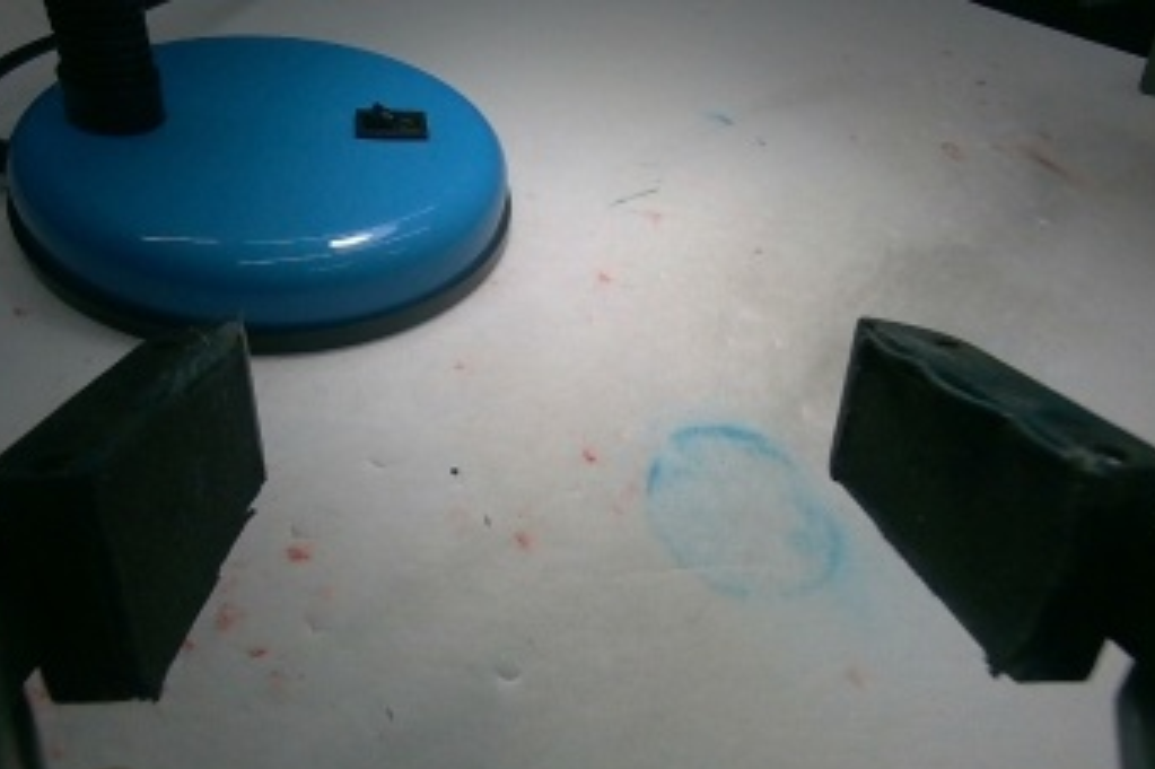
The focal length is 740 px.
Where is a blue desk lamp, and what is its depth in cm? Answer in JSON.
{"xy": [259, 177], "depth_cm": 19.5}
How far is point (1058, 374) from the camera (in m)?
0.221
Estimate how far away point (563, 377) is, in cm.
19.3
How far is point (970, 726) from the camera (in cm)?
14.0
